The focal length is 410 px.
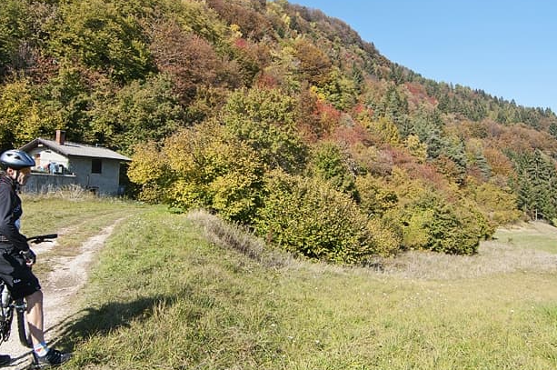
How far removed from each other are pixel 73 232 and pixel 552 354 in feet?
46.9

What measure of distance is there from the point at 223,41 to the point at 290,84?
11.7 m

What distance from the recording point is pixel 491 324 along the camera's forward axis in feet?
29.8

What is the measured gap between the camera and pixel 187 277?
9275 mm

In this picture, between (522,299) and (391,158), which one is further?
(391,158)

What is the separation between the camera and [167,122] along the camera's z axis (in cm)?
3820

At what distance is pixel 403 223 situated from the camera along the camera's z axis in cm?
4001

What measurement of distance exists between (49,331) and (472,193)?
256 ft

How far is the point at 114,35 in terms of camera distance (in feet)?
138

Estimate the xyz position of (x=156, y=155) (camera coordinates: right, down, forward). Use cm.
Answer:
(-835, -207, 2787)

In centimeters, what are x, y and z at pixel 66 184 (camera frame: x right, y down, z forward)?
(-1520, -9, 2902)

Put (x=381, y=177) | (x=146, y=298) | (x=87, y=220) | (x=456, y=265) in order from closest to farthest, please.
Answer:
(x=146, y=298) < (x=87, y=220) < (x=456, y=265) < (x=381, y=177)

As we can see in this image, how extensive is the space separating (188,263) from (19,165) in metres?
6.74

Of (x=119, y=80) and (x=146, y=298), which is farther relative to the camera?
(x=119, y=80)

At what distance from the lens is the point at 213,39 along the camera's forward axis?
2366 inches

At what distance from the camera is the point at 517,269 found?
3069 centimetres

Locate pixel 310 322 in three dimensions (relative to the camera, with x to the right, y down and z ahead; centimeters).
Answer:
(61, 268, 823)

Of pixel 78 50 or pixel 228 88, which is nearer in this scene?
pixel 78 50

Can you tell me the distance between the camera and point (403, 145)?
73.7 metres

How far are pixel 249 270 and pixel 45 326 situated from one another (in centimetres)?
756

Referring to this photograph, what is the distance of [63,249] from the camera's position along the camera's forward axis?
1195 cm

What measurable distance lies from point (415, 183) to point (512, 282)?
89.5 feet

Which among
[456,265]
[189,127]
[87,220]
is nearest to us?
[87,220]
